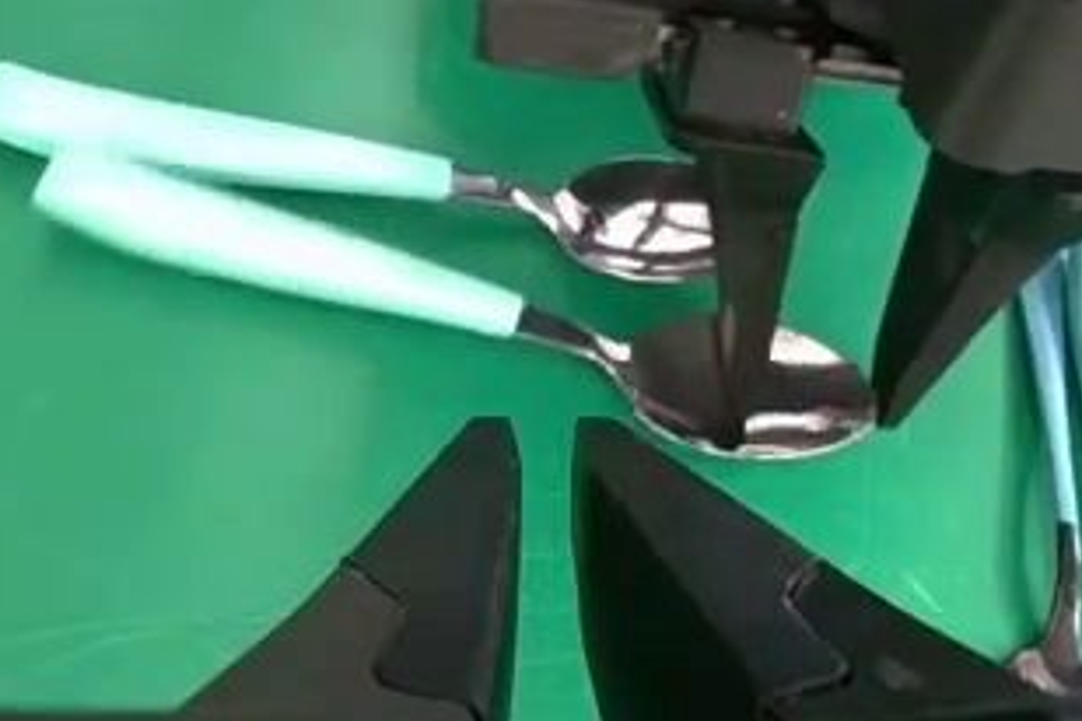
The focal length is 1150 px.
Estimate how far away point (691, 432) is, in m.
0.255
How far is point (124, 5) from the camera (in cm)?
29.3
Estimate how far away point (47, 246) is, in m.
0.252
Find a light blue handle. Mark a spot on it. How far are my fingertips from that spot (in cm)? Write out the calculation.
Where the fingertips would meet: pixel (573, 482), depth: about 10.9 cm
Light blue handle: pixel (190, 225), depth: about 24.9 cm
Forward = object depth - fingertip depth = 24.9 - 10.9 = 14.0 cm
Right of the fingertips: about -7.0 cm
Down from the fingertips: about -3.2 cm
Distance = sqrt(forward^2 + right^2 + down^2) = sqrt(14.0^2 + (-7.0)^2 + (-3.2)^2) = 16.0 cm
